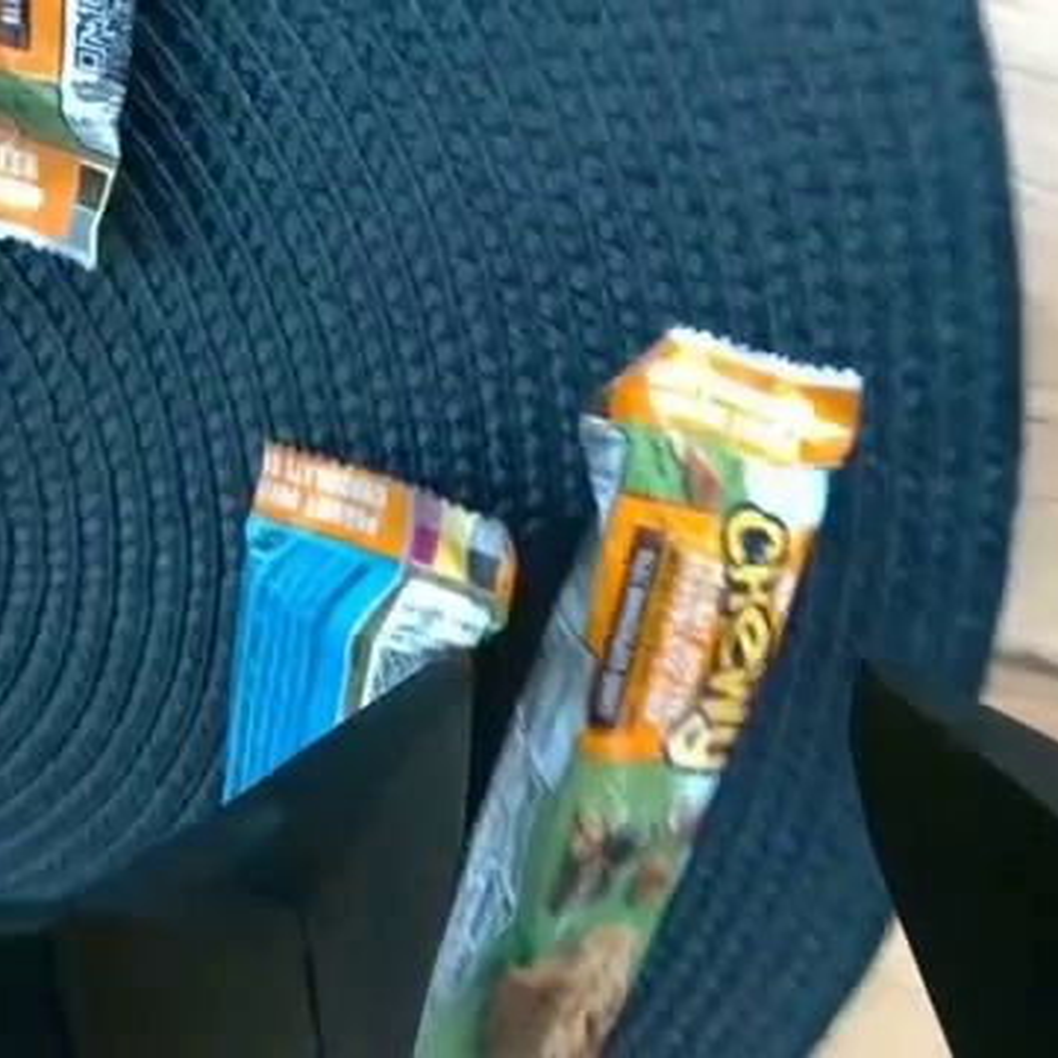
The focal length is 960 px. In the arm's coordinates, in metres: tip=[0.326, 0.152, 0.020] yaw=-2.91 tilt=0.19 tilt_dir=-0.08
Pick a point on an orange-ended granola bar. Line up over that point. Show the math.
Orange-ended granola bar: pixel (662, 662)
Spot straight below the gripper: (664, 691)
Offset right in the picture ≈ 0.000 m
Offset up in the picture ≈ 0.003 m
Picture right, in the arm's axes = (cos(yaw), sin(yaw)) = (cos(-2.91), sin(-2.91)) = (-0.973, -0.230)
Picture up, in the arm's axes = (-sin(yaw), cos(yaw)) = (0.230, -0.973)
Move = offset right × picture right + offset up × picture up = 0.000 × (-0.973, -0.230) + 0.003 × (0.230, -0.973) = (0.001, -0.003) m
New position = tip + move = (0.326, 0.152) + (0.001, -0.003) = (0.327, 0.149) m
Distance to move = √(0.001² + (-0.003)²) = 0.003 m
Lined up to begin with (within 0.02 m)? 0.003 < 0.02, so yes
